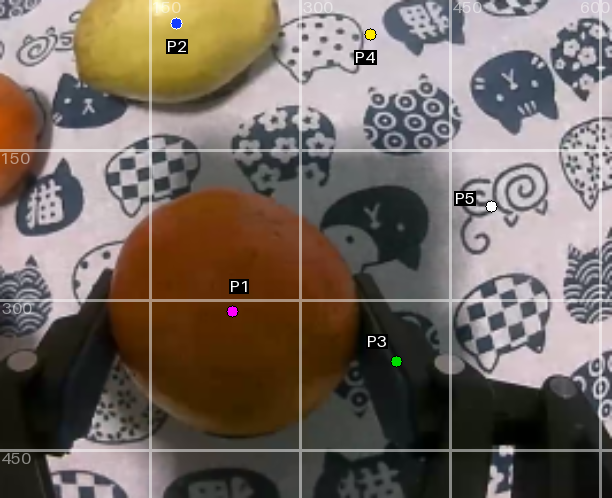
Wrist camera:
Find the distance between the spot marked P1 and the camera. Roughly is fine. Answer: 8 cm
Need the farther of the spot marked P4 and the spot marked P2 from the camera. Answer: the spot marked P4
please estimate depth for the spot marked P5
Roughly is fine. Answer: 15 cm
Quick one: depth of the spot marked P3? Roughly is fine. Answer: 8 cm
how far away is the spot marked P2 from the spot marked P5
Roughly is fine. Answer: 13 cm
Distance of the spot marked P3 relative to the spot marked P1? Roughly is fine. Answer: 3 cm
